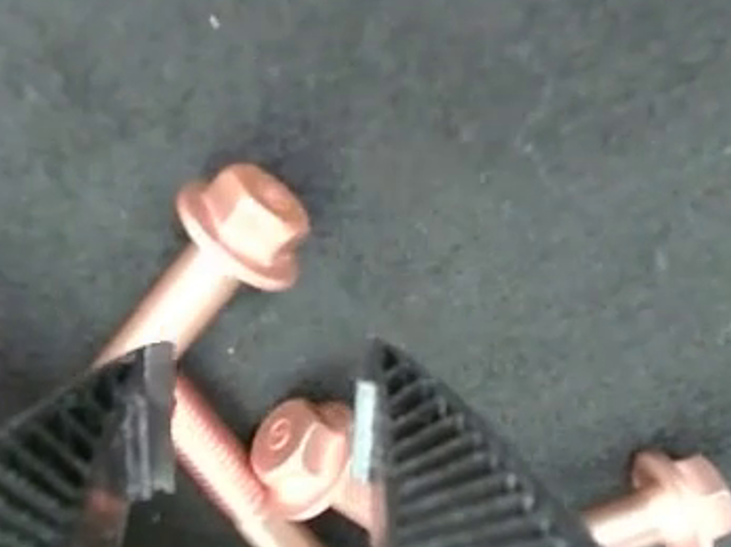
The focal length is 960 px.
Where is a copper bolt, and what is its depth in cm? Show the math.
Position in the image: (679, 508)
Opposite edges: (658, 546), (668, 456)
Span in pixels = √((668 - 658)² + (546 - 456)²) = 91 px
Real span ≈ 1.5 cm
Depth = focal length · real span / span in pixels = 960 · 1.5 / 91 = 15.8 cm
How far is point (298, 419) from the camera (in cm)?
15.2
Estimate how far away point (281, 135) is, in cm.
13.4
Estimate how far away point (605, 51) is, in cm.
13.0
